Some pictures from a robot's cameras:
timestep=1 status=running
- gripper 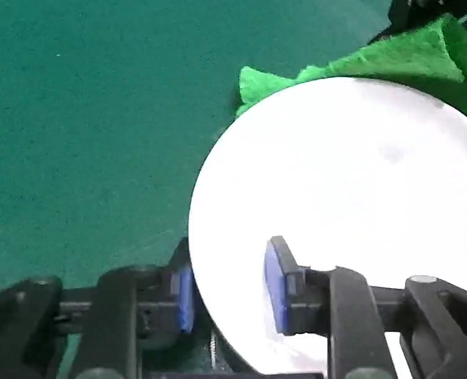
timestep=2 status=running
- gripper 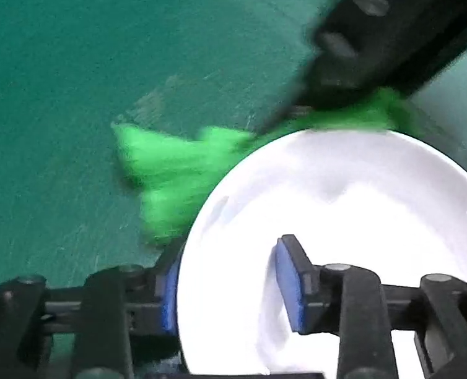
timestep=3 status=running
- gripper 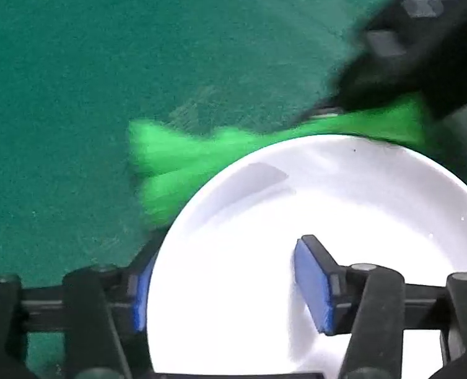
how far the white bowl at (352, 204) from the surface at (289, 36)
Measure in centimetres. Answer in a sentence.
The distance is about 11.3cm.

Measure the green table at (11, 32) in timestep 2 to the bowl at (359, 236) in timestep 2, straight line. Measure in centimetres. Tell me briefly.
Just about 19.6cm.

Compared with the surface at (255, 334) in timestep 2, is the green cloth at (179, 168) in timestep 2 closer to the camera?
no

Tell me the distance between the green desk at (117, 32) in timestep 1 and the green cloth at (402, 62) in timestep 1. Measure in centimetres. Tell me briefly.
Straight line: 16.1cm.

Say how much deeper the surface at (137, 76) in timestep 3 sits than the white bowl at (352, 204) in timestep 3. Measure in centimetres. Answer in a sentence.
It's 5.9cm deeper.

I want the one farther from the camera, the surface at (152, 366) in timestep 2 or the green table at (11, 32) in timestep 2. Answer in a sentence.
That's the green table at (11, 32) in timestep 2.

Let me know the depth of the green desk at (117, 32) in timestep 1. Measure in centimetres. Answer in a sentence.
It's about 24.1cm away.

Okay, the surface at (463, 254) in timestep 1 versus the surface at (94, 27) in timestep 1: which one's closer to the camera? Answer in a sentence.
I'd say the surface at (463, 254) in timestep 1.

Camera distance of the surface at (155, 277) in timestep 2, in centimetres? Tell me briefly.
Roughly 11.0cm.

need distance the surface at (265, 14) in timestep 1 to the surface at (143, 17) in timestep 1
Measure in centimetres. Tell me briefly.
Somewhere around 7.0cm.

